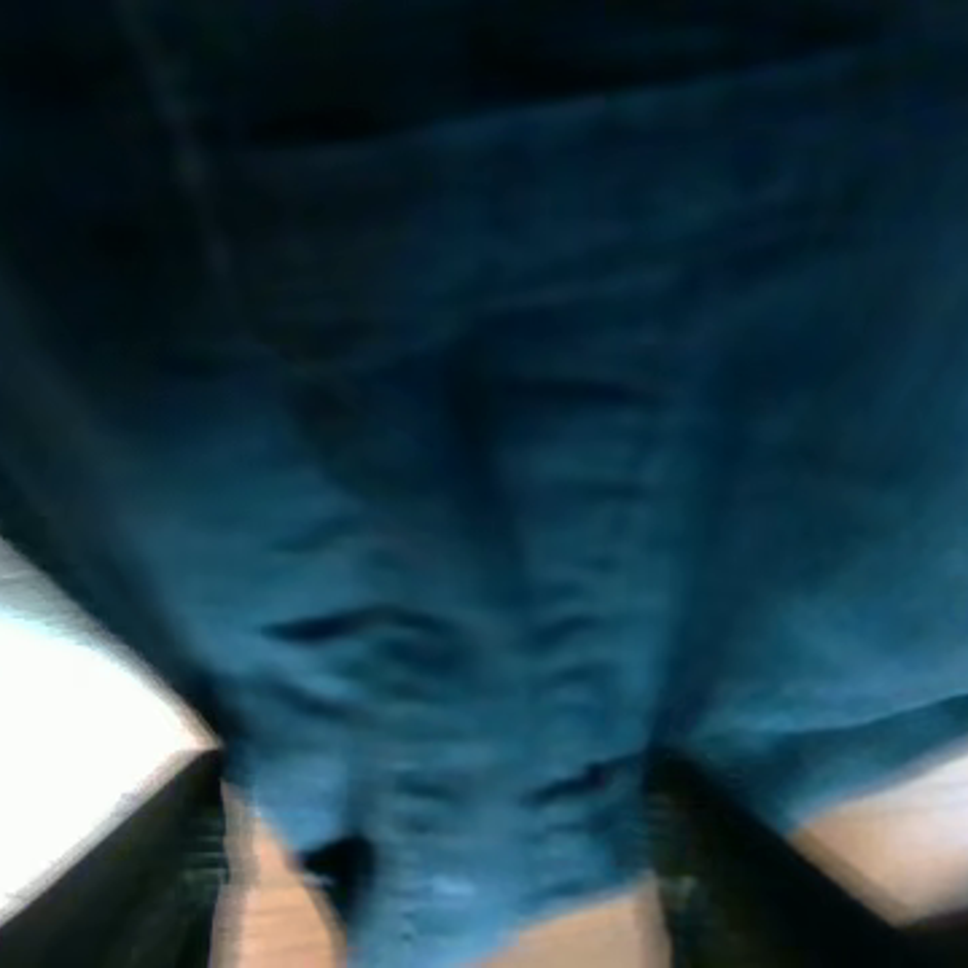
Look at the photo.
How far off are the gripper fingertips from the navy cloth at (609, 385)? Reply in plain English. From the end effector fingertips to the navy cloth at (609, 385) it is 0.048 m.
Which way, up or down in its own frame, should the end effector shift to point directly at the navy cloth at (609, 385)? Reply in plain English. In gripper coordinates, the vertical direction toward the navy cloth at (609, 385) is up.
